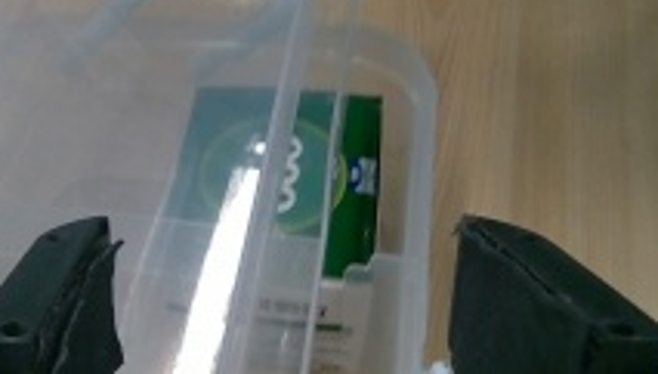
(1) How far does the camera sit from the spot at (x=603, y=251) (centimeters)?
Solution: 31.9 centimeters
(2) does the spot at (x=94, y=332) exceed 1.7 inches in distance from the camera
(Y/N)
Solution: Y
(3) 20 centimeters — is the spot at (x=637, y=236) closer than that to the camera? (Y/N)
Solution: N
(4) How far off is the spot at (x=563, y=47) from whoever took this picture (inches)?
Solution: 15.6 inches
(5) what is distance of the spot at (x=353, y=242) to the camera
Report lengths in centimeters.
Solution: 23.2 centimeters
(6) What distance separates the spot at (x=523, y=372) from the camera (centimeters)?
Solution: 8.6 centimeters
